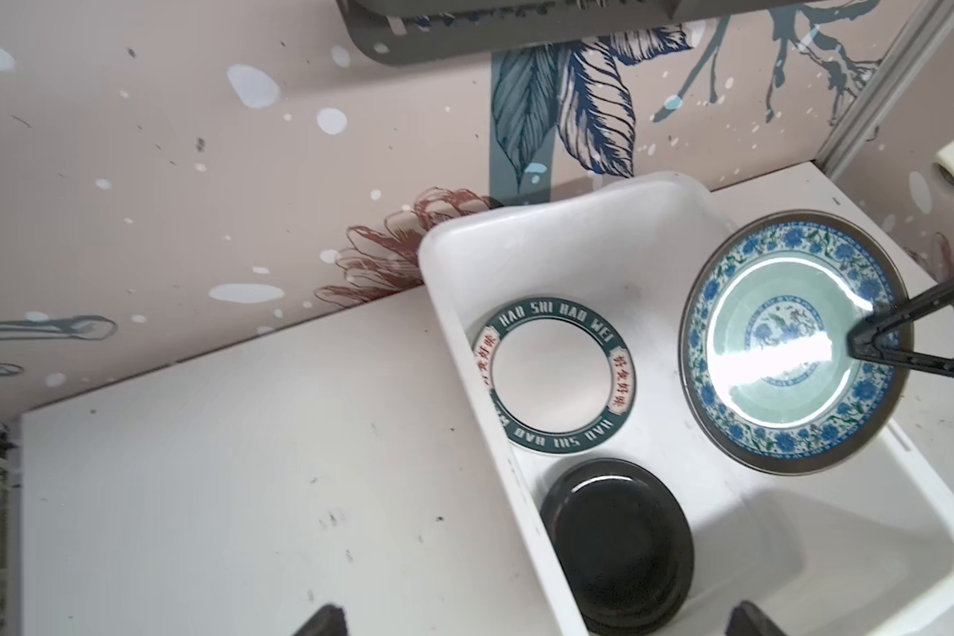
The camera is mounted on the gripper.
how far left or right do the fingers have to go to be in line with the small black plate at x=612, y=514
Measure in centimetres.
8.2 cm to the right

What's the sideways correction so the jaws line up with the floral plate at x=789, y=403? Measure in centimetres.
16.6 cm to the right

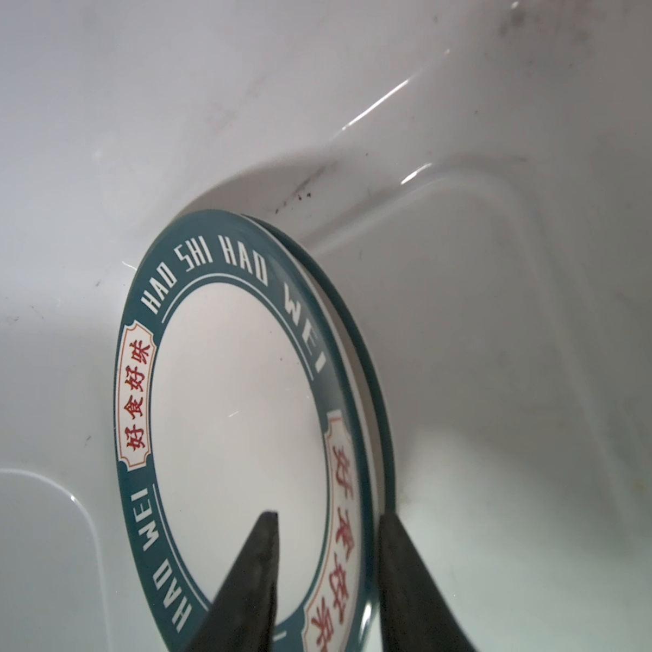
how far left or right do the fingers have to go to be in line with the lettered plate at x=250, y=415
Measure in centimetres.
2.9 cm to the left

